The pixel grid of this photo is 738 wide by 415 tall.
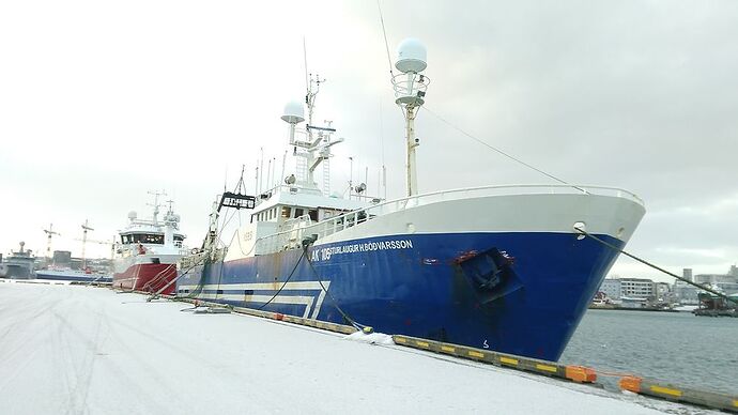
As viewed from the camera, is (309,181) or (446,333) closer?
(446,333)

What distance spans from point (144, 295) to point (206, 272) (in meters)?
12.2

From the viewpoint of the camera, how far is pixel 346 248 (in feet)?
41.4

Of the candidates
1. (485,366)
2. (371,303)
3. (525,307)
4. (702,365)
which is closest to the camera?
(485,366)

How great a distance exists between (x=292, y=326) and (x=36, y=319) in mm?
8584

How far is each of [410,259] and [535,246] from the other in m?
2.76

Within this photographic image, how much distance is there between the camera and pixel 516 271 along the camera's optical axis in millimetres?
9305

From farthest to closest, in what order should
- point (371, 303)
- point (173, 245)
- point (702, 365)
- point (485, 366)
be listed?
point (173, 245) → point (702, 365) → point (371, 303) → point (485, 366)

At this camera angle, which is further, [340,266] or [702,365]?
[702,365]

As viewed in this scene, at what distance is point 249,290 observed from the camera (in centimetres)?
1972

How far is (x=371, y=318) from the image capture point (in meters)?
11.7

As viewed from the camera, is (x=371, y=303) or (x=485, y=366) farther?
(x=371, y=303)

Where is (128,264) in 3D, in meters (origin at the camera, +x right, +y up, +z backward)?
(-23.11, -5.51, -45.56)

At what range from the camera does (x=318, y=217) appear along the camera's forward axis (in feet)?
62.9

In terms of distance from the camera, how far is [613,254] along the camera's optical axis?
9445mm

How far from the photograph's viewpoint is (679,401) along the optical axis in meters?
5.63

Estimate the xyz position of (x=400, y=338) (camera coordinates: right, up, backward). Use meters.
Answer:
(0.67, -2.77, -10.01)

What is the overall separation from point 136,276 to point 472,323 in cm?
3946

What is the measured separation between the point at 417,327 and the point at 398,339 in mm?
757

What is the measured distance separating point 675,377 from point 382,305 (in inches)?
460

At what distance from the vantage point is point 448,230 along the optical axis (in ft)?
32.9

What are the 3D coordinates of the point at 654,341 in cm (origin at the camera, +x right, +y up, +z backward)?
(1832, -863, -3042)

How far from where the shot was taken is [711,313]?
7912 cm
